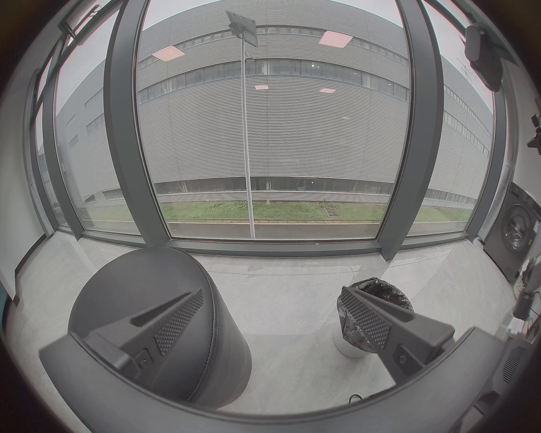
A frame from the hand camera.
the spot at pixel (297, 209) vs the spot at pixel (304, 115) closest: the spot at pixel (304, 115)
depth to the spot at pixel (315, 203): 74.0 centimeters
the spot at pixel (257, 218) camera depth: 79.4 centimeters
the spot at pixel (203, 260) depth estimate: 79.5 centimeters
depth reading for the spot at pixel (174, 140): 58.1 centimeters
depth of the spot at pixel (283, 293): 62.7 centimeters
